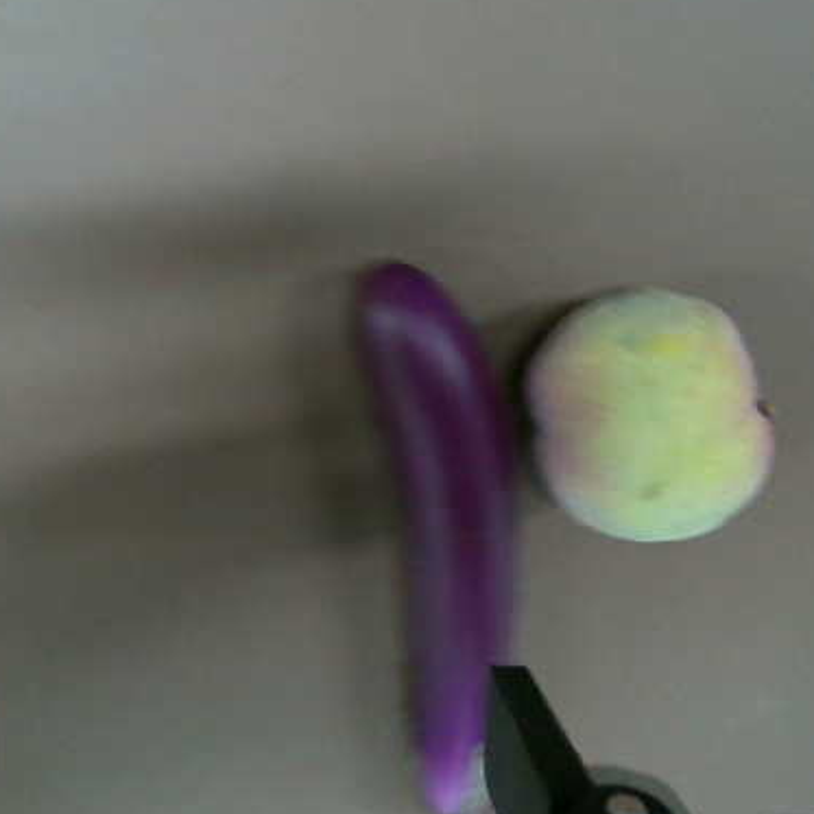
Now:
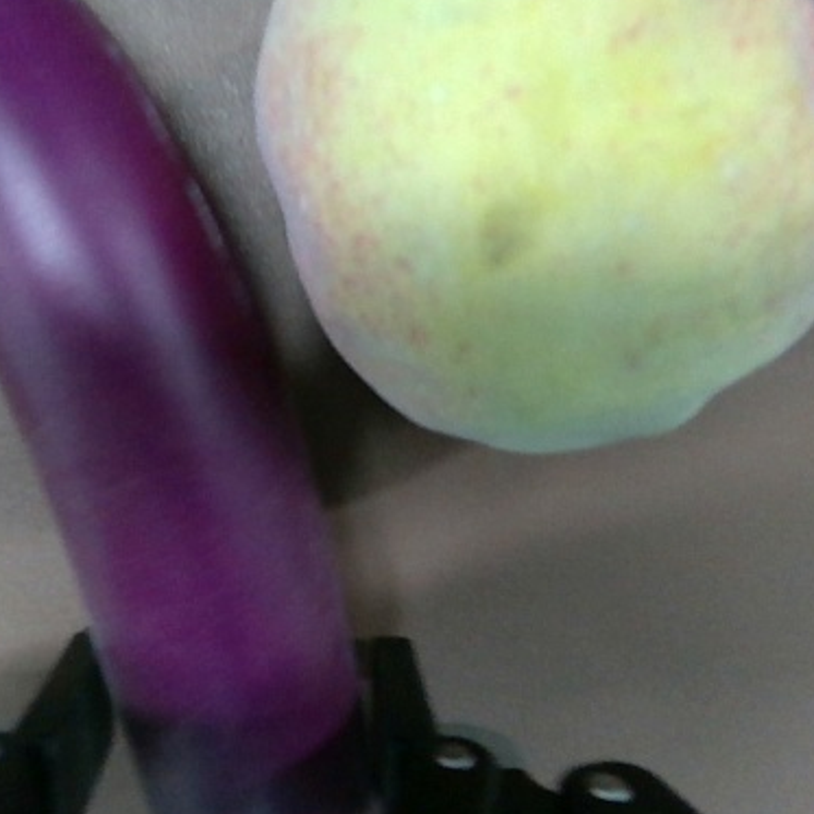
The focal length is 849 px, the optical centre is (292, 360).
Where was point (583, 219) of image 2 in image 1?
[679, 491]
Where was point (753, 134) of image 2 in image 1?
[735, 470]
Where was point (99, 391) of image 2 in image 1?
[460, 494]
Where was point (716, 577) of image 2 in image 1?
[657, 568]
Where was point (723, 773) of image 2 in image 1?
[639, 653]
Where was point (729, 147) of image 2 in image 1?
[727, 474]
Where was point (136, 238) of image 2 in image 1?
[486, 436]
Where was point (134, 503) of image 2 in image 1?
[462, 537]
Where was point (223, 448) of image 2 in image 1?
[498, 517]
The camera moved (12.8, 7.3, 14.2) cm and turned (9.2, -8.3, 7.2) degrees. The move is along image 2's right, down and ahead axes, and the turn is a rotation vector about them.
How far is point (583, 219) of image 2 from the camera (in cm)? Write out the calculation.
Match in image 1: (679, 491)
Lens distortion: small
With the camera's turn undone = (679, 491) rotated by (-9.2, 8.3, -7.2) degrees = (882, 588)
Shift in y = 588 - 219 = 369 px
Pixels from centre = 588 - 360 = 228 px
Depth = (focal length * move down - pixels from centre * move ahead) / shift = (849 * 7.3 - 228 * 14.2) / 369 = (6197.7 - 3237.6) / 369 = 2960.1 / 369 = 8.0 cm
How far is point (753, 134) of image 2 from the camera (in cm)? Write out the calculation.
Match in image 1: (735, 470)
Lens distortion: small
With the camera's turn undone = (735, 470) rotated by (-9.2, 8.3, -7.2) degrees = (944, 557)
Shift in y = 557 - 134 = 423 px
Pixels from centre = 557 - 360 = 197 px
Depth = (focal length * move down - pixels from centre * move ahead) / shift = (849 * 7.3 - 197 * 14.2) / 423 = (6197.7 - 2797.4) / 423 = 3400.3 / 423 = 8.0 cm
